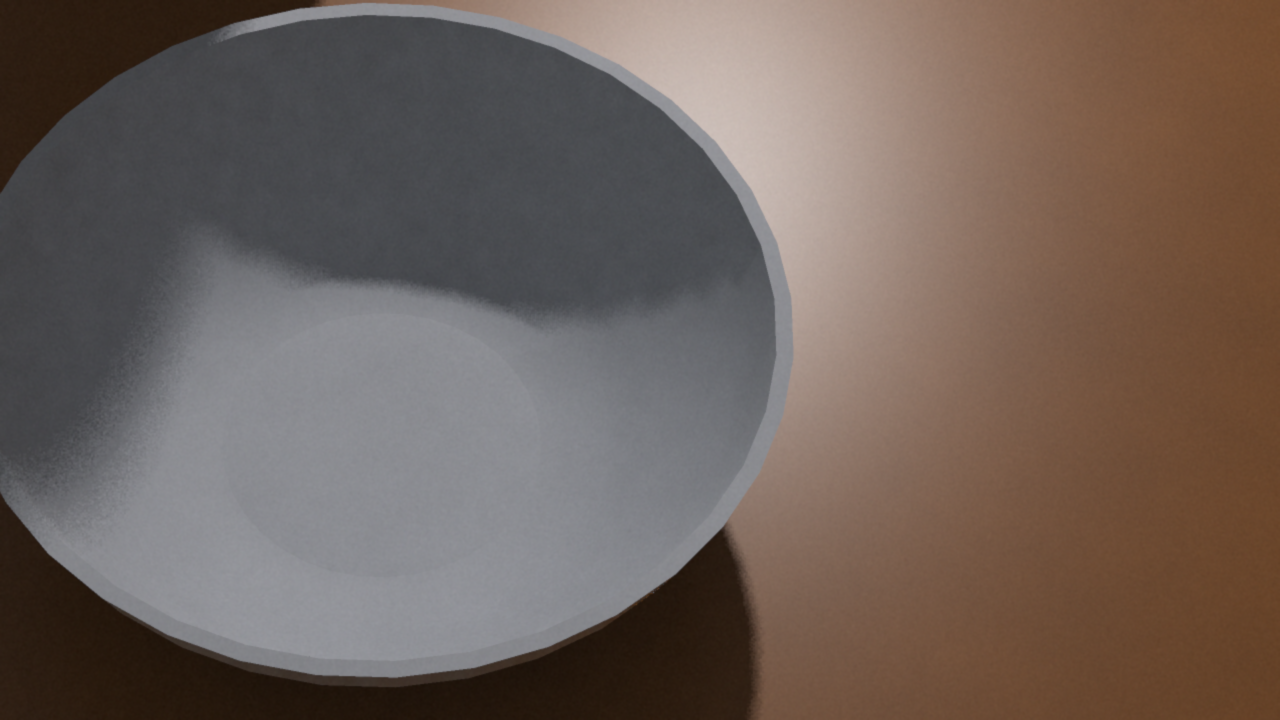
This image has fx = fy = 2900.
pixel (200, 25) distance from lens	23 inches
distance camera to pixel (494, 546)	21 inches
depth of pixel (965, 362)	22 inches
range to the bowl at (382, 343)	21 inches
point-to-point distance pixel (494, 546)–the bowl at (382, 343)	2 inches
